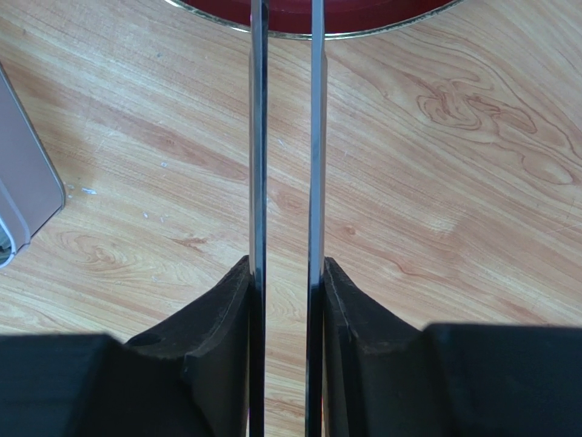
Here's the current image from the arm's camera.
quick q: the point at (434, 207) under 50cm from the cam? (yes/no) Yes
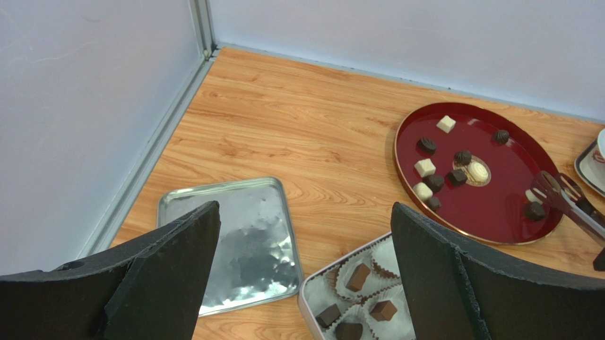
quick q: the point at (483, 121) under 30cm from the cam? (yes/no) No
